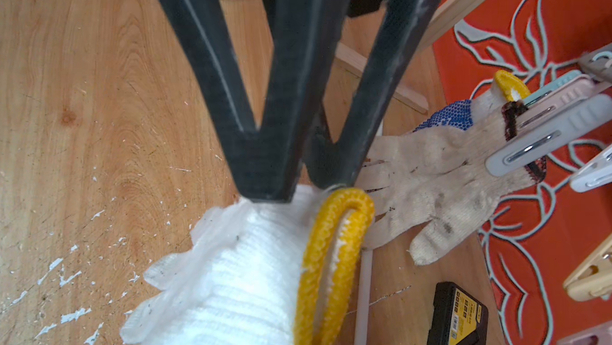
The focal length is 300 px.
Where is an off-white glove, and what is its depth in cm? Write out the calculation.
Pixel: (426, 179)
Edge pixels: (416, 130), (464, 238)
Apparent size = √((464 - 416)² + (238 - 130)²) = 118 px
Real size ≈ 11.7 cm
Depth = focal length · real size / apparent size = 300 · 11.7 / 118 = 29.7 cm
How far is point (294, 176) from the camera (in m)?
0.073
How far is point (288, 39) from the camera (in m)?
0.062
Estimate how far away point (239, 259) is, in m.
0.099
